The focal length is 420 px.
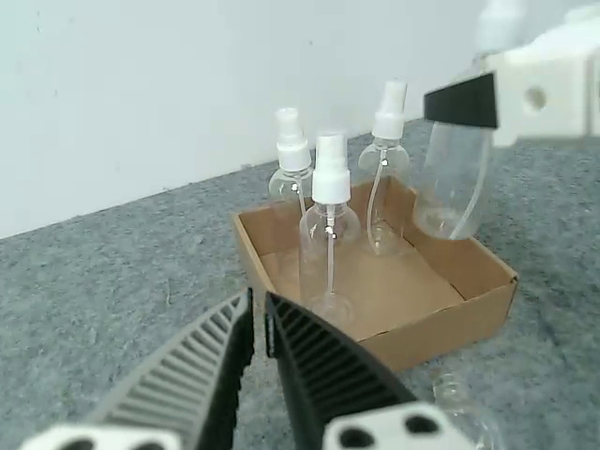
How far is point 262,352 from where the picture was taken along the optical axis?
0.299 metres

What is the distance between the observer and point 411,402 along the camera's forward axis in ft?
0.272

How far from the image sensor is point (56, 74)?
1.257 ft

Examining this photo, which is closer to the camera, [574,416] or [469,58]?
[574,416]

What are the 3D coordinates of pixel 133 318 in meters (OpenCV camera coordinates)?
(-0.129, 0.072, 0.333)

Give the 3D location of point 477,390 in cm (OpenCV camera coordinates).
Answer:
(11.3, 10.3, 26.7)

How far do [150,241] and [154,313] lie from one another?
9.9 centimetres

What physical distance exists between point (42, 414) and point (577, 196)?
0.497m

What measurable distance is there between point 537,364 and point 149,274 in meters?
0.308

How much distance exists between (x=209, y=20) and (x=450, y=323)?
35.6 centimetres

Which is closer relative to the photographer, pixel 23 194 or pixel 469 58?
pixel 23 194

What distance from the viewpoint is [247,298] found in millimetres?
125

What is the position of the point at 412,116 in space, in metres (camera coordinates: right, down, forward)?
(0.164, -0.159, 0.611)

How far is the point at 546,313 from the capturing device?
311 mm

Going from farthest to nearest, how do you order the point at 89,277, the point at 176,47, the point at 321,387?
the point at 176,47 > the point at 89,277 > the point at 321,387

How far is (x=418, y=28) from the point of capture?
53.9 centimetres

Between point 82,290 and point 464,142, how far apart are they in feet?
1.057

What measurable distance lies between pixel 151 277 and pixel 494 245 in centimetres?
30.4

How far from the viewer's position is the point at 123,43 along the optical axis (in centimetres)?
39.6

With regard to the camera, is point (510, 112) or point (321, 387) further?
point (510, 112)

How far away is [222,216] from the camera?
44.1cm

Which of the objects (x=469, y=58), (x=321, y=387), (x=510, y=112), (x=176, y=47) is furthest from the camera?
(x=469, y=58)

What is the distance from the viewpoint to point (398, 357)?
0.270 m
